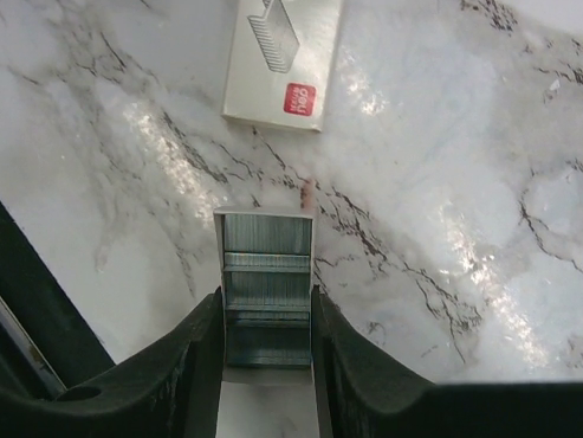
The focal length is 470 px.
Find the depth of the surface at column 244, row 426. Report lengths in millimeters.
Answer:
Approximately 164 millimeters.
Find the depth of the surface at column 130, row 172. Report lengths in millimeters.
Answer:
Approximately 158 millimeters.
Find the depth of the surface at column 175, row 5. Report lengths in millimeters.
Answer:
Approximately 152 millimeters.
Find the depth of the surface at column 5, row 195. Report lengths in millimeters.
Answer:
Approximately 162 millimeters.
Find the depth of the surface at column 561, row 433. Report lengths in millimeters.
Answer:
Approximately 31 millimeters.
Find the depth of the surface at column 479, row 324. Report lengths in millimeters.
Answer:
Approximately 154 millimeters.
